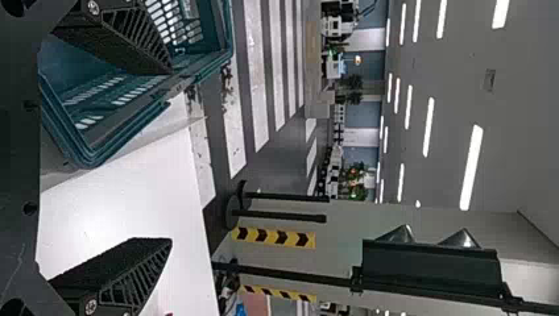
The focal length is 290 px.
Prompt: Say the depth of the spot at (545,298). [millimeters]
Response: ~2153 mm

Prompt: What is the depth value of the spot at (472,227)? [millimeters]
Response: ~2558 mm

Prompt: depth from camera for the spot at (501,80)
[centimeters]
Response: ~316.5 cm

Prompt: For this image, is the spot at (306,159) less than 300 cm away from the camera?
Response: no

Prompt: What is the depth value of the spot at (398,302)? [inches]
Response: ~96.4 in

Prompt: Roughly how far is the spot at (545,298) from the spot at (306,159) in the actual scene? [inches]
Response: ~207.4 in

